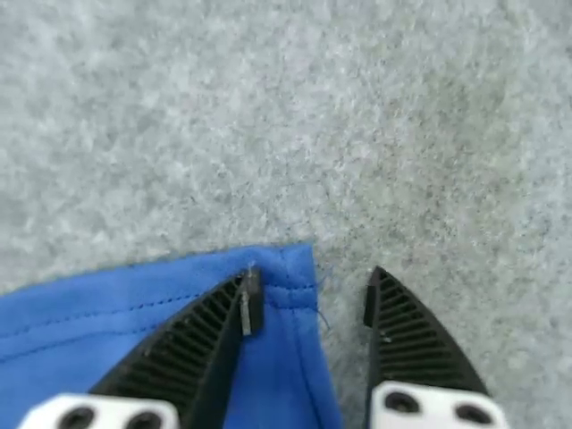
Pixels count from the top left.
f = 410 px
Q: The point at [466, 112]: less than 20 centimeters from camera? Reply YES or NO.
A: YES
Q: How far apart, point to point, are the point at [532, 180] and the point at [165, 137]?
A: 12.2 centimeters
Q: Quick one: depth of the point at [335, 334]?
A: 12.8 centimeters
